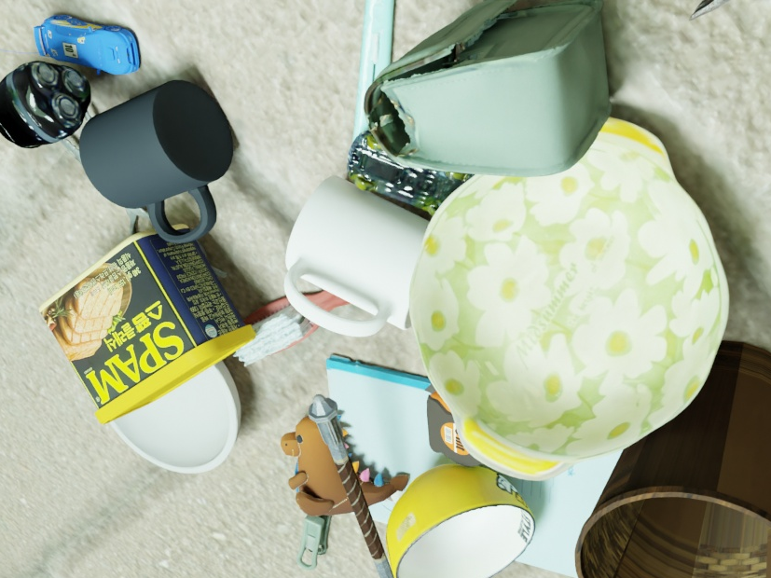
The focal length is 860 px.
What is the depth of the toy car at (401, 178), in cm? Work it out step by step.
Edges: (350, 146), (453, 190)
Physical span ≈ 7.4 cm
Apparent span = √((453 − 350)² + (190 − 146)²) = 112 px
Depth = focal length × physical span ÷ apparent span = 860 × 7.4 ÷ 112 = 56.8 cm
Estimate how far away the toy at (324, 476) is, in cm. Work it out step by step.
Edges: (282, 437), (387, 498)
Physical span ≈ 10.4 cm
Apparent span = √((387 − 282)² + (498 − 437)²) = 121 px
Depth = focal length × physical span ÷ apparent span = 860 × 10.4 ÷ 121 = 73.9 cm
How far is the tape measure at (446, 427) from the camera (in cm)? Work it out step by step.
Edges: (428, 387), (475, 466)
Physical span ≈ 7.0 cm
Apparent span = √((475 − 428)² + (466 − 387)²) = 92 px
Depth = focal length × physical span ÷ apparent span = 860 × 7.0 ÷ 92 = 65.4 cm
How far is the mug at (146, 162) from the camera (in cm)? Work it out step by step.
Edges: (173, 80), (172, 244)
Physical span ≈ 11.7 cm
Apparent span = √((173 − 172)² + (244 − 80)²) = 164 px
Depth = focal length × physical span ÷ apparent span = 860 × 11.7 ÷ 164 = 61.4 cm
